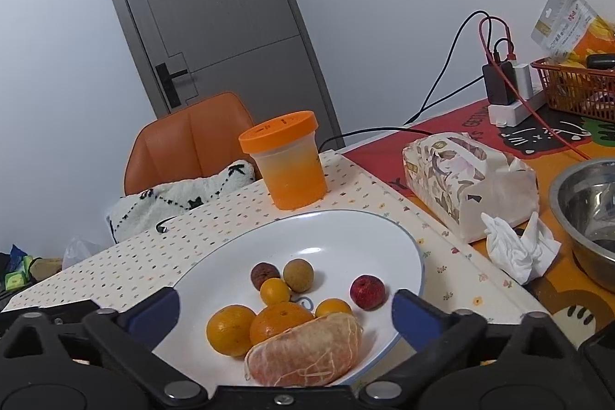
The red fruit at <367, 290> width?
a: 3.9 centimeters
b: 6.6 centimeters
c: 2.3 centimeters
c: 2.3 centimeters

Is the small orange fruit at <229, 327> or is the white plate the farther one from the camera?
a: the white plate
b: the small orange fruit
a: the white plate

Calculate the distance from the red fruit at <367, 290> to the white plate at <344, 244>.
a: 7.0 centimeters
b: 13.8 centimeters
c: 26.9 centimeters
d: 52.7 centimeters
a: 7.0 centimeters

